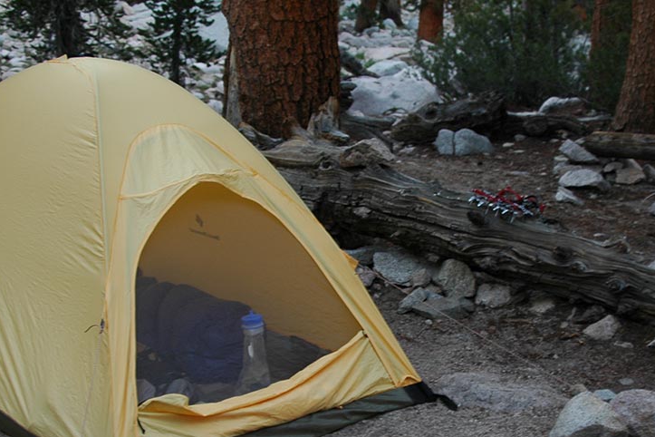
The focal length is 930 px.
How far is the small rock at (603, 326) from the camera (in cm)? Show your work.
Edges: (585, 337), (618, 319)
Physical size ≈ 22.4 cm
Size in the image = √((618 − 585)² + (337 − 319)²) = 38 px
Distance from the camera = focal length × physical size ÷ size in the image = 930 × 22.4 ÷ 38 = 548.2 cm
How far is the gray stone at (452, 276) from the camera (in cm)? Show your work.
Edges: (433, 279), (476, 279)
Physical size ≈ 28.2 cm
Size in the image = 476 − 433 = 43 px
Distance from the camera = focal length × physical size ÷ size in the image = 930 × 28.2 ÷ 43 = 609.9 cm
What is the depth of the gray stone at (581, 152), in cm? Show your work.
Edges: (564, 141), (595, 164)
Physical size ≈ 34.6 cm
Size in the image = √((595 − 564)² + (164 − 141)²) = 39 px
Distance from the camera = focal length × physical size ÷ size in the image = 930 × 34.6 ÷ 39 = 825.1 cm
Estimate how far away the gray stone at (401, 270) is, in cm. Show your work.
Edges: (372, 264), (431, 276)
Physical size ≈ 41.5 cm
Size in the image = √((431 − 372)² + (276 − 264)²) = 60 px
Distance from the camera = focal length × physical size ÷ size in the image = 930 × 41.5 ÷ 60 = 643.2 cm
